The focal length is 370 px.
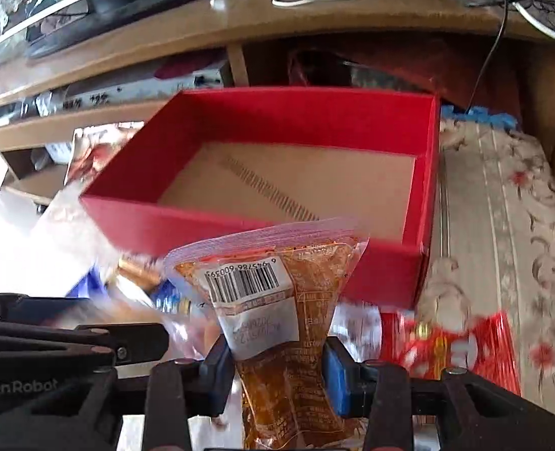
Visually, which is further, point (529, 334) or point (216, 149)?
point (216, 149)

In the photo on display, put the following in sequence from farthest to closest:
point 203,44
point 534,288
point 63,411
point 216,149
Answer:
1. point 216,149
2. point 203,44
3. point 534,288
4. point 63,411

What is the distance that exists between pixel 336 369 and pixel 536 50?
55.2 cm

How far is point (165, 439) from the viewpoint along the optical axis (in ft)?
0.190

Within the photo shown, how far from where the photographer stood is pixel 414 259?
0.207 meters

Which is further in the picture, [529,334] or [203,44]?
[203,44]

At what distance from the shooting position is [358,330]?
23.8cm

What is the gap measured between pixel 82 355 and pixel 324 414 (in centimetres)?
8.7

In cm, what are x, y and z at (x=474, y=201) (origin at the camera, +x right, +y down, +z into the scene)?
(17.5, -2.4, 30.3)

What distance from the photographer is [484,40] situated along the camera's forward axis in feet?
1.463

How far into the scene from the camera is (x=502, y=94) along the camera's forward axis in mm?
460

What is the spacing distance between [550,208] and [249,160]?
0.999 ft

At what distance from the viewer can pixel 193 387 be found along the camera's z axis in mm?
89

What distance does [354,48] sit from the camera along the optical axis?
0.441 meters

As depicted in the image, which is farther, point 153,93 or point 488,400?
point 153,93

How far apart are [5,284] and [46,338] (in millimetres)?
327

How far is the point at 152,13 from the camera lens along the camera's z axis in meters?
0.544

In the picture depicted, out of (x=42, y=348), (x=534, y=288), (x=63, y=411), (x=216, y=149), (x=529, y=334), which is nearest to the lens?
(x=63, y=411)

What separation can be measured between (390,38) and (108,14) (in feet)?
1.838

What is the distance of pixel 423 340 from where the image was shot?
20.3 cm

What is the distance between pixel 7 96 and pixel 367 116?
568 mm

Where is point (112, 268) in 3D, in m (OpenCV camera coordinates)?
(-0.154, 0.038, 0.328)

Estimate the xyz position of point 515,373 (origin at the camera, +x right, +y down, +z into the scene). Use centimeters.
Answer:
(15.2, 9.0, 19.0)
